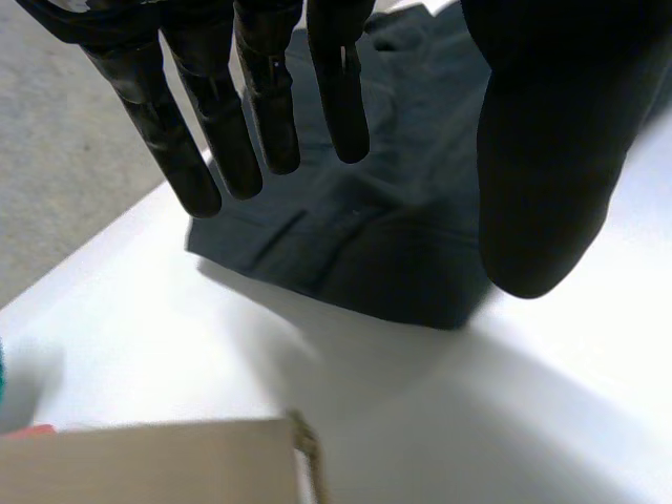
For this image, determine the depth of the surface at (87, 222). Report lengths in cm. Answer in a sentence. In camera coordinates, the surface at (87, 222) has a depth of 61.0 centimeters.
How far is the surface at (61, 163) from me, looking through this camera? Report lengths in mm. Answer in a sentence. The surface at (61, 163) is at a depth of 572 millimeters.
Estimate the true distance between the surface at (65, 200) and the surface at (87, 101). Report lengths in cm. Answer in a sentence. The vector from the surface at (65, 200) to the surface at (87, 101) has a length of 14.3 centimeters.
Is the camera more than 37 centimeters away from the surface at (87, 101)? yep
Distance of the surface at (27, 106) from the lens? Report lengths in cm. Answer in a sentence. Seen from the camera, the surface at (27, 106) lies at a depth of 53.3 centimeters.
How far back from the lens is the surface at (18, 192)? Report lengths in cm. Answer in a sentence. The estimated depth of the surface at (18, 192) from the camera is 55.5 centimeters.
